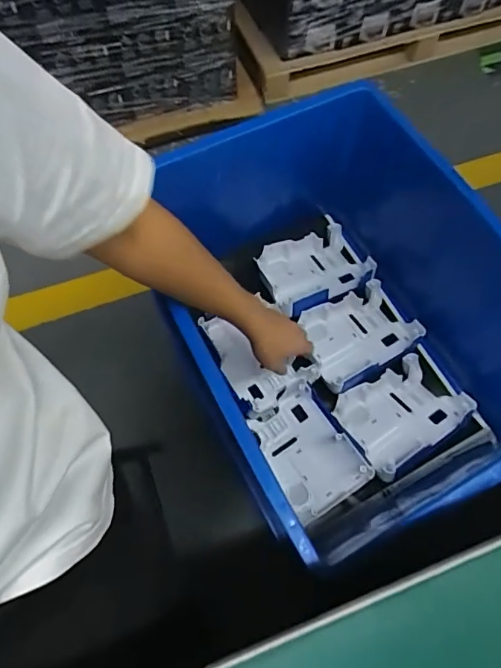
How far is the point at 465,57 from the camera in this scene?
64.61 inches

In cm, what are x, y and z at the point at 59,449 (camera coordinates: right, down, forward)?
(-18.2, 10.9, 43.0)

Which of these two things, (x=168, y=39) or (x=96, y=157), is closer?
(x=96, y=157)

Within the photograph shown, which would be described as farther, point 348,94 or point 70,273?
point 70,273

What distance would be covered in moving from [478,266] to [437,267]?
2.75 inches

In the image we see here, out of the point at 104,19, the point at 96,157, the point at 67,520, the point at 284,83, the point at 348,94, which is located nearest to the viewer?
the point at 96,157

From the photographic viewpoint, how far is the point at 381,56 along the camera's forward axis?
1574mm

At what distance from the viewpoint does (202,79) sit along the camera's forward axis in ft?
4.25

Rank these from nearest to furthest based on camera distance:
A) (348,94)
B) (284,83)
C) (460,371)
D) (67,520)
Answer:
(67,520) → (348,94) → (460,371) → (284,83)

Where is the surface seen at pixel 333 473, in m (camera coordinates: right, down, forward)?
(0.129, 0.218, 0.705)

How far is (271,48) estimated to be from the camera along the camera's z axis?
4.800ft

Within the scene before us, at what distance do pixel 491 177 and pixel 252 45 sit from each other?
89.9 cm

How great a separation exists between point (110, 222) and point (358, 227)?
2.171 feet

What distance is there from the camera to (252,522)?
937 mm

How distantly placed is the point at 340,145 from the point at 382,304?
292 mm

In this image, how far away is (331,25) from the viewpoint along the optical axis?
1401 mm

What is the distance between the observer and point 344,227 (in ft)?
2.97

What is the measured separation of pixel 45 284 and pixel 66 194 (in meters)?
1.01

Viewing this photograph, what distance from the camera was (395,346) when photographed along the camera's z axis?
811 mm

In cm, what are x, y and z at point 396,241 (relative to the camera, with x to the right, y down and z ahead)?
(27.6, -17.6, 85.8)

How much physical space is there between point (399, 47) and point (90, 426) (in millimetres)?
1699

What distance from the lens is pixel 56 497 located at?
41.0cm

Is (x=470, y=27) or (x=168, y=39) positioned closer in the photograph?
(x=168, y=39)
